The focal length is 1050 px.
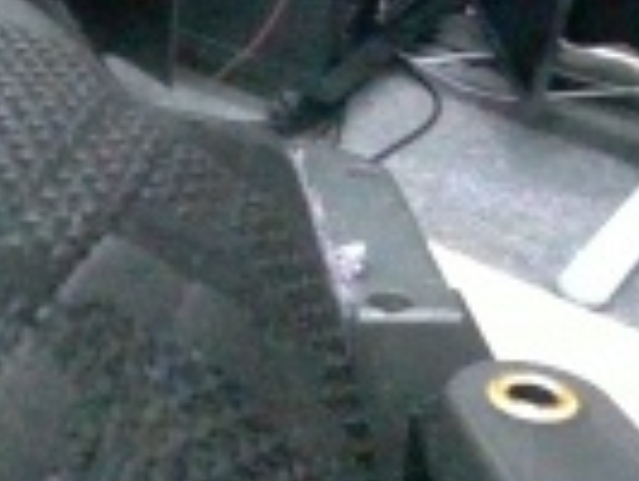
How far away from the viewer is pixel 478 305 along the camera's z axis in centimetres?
54.6

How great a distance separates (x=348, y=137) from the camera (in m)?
1.908

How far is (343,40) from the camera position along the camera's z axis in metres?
1.874

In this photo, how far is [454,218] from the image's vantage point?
1738 millimetres

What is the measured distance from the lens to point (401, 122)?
197.8 cm

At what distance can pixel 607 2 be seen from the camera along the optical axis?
216.6cm

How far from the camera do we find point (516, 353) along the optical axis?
519mm
